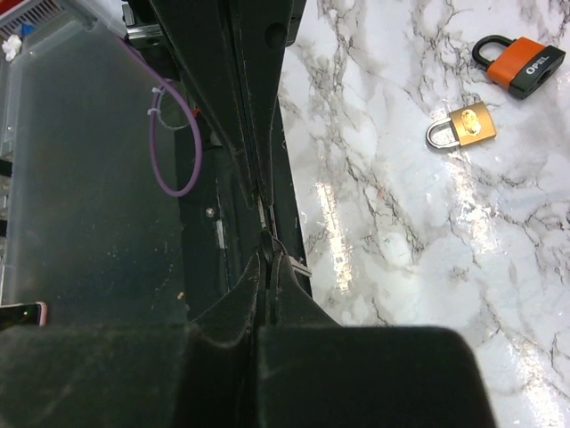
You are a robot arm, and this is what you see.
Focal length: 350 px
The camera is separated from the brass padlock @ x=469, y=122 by 32.5 centimetres.
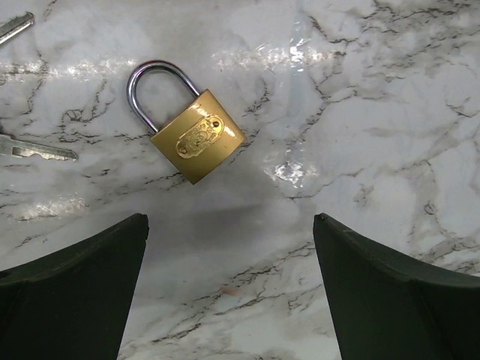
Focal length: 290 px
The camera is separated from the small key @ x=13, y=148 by 12.9 centimetres.
